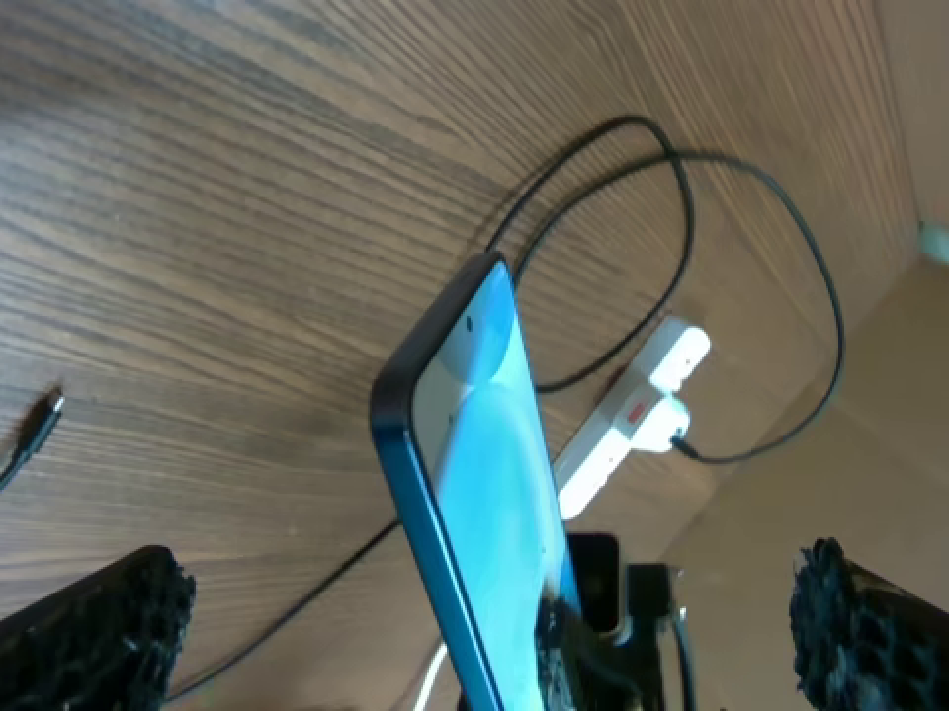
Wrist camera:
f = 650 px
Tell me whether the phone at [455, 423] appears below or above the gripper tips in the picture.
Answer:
The phone at [455, 423] appears above the gripper tips in the picture.
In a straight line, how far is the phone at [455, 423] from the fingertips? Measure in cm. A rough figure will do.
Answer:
I estimate 4 centimeters.
